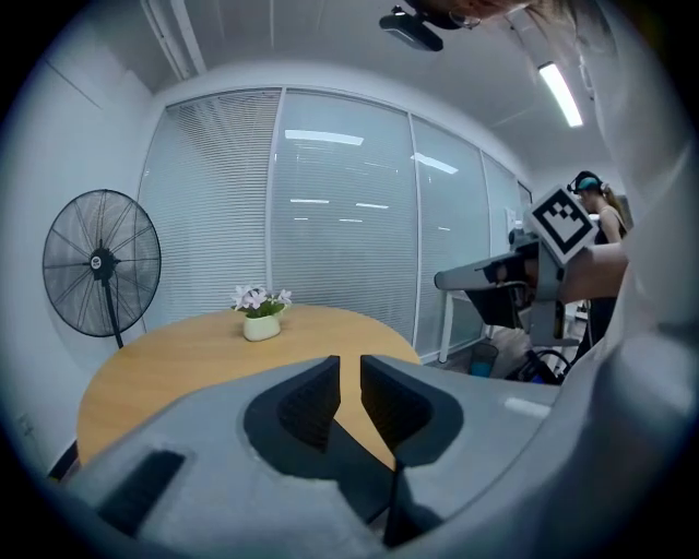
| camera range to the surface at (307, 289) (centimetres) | 105.3 |
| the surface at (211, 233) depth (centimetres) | 83.7 |
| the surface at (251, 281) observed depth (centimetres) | 94.1 |
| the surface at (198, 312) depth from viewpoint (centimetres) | 84.7 |
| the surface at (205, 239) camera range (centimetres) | 83.0 |
